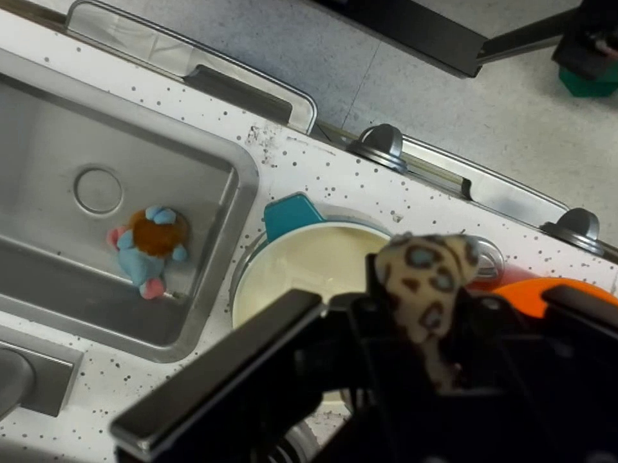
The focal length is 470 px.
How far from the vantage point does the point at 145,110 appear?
337 mm

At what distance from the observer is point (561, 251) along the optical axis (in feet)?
1.181

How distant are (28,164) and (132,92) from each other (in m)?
0.136

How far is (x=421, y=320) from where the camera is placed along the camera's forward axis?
0.126 m

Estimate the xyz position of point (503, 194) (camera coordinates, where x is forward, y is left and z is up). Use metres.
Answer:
(0.484, -0.202, 0.039)

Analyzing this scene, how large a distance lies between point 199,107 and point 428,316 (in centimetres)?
26.6

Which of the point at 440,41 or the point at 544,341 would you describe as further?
the point at 440,41

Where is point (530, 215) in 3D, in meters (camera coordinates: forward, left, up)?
(0.487, -0.232, 0.017)

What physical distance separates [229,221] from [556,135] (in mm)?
817

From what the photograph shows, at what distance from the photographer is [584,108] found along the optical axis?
907mm

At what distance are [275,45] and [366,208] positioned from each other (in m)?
0.645

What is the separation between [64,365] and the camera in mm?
377

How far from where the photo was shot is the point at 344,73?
908 mm

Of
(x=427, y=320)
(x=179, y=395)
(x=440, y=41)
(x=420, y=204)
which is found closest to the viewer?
(x=179, y=395)

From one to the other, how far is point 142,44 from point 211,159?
167 millimetres

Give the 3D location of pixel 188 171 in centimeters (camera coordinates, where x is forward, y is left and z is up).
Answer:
(41.0, 10.3, 5.2)

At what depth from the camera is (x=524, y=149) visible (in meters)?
0.936

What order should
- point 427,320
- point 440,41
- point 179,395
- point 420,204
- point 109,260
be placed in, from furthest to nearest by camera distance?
point 440,41
point 109,260
point 420,204
point 427,320
point 179,395

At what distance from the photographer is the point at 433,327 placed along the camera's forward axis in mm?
127

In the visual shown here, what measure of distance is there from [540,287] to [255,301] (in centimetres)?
20.1

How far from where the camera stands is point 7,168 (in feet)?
1.340

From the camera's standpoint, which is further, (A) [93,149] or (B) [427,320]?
(A) [93,149]

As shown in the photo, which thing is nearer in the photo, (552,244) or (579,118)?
(552,244)
